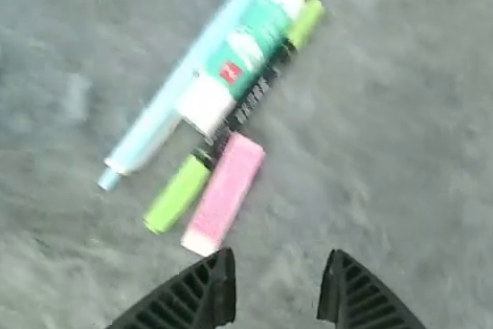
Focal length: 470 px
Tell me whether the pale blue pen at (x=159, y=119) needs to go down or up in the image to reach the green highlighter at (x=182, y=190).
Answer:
down
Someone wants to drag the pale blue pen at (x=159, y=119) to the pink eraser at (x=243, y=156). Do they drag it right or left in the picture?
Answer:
right
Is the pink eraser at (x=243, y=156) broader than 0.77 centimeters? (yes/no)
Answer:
Yes
